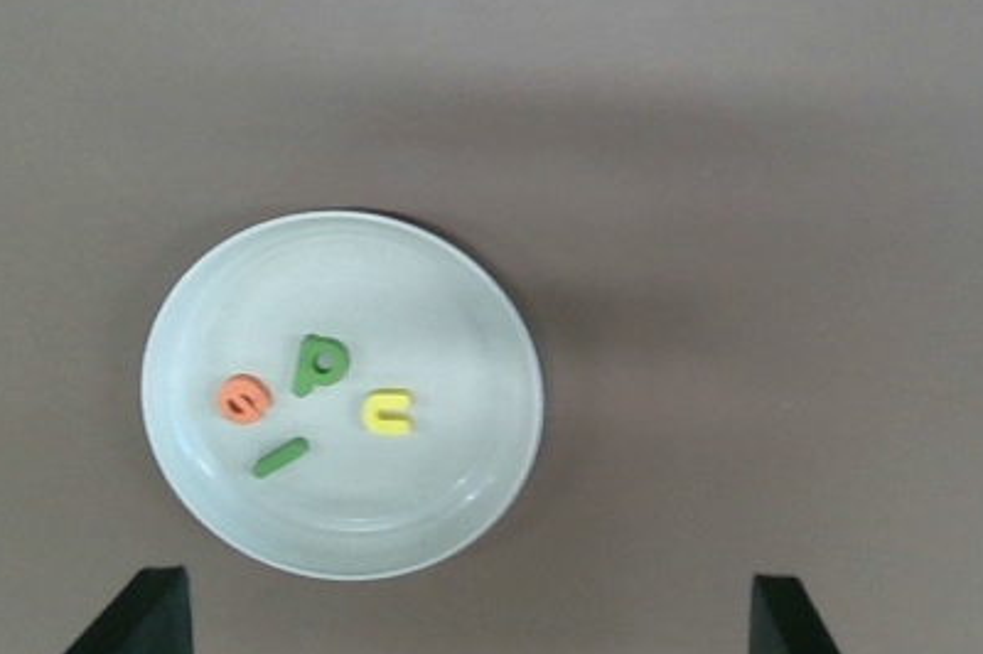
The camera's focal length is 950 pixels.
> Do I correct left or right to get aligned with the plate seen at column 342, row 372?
left
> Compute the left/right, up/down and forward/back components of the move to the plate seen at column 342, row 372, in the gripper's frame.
3.5 inches to the left; 1.6 inches down; 12.6 inches forward
